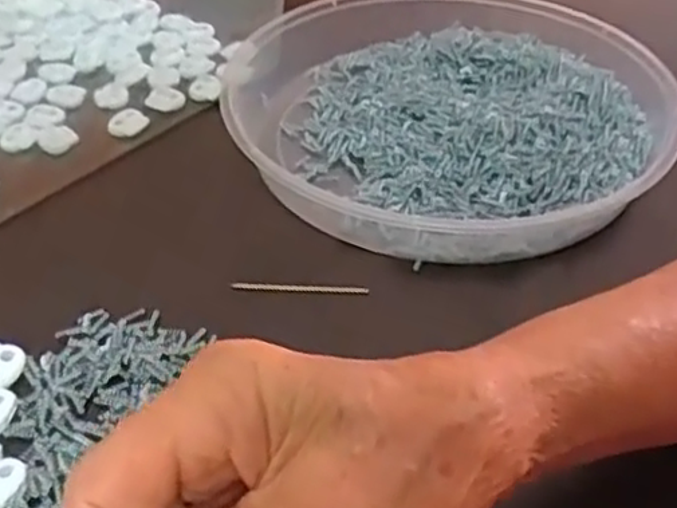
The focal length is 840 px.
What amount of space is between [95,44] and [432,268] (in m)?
0.28

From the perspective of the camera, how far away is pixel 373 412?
199 mm

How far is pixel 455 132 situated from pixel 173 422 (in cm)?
27.8

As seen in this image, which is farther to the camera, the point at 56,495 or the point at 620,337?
the point at 56,495

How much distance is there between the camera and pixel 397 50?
522 mm

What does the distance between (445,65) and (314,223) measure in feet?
0.51

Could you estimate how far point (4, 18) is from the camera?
56.6 cm

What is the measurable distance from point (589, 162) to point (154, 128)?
239 millimetres

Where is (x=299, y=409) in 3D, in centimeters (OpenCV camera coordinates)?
(-0.9, 3.6, 19.7)

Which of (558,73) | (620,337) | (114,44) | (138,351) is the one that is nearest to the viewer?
(620,337)

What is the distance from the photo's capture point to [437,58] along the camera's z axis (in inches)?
19.66

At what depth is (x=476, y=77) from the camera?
1.609ft

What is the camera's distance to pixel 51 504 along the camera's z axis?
29.5cm

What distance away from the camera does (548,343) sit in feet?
0.75

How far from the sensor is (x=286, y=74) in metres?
0.52

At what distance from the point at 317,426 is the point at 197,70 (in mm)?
361

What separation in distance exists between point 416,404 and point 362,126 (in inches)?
10.74

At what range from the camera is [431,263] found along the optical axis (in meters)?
0.38

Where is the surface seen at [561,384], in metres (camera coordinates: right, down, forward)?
(0.059, 0.034, 0.222)

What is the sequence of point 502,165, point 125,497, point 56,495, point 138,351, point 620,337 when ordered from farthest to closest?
point 502,165, point 138,351, point 56,495, point 620,337, point 125,497

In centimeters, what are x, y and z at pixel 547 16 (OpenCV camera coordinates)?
(12.8, -14.5, 50.6)

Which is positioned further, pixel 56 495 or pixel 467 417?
pixel 56 495
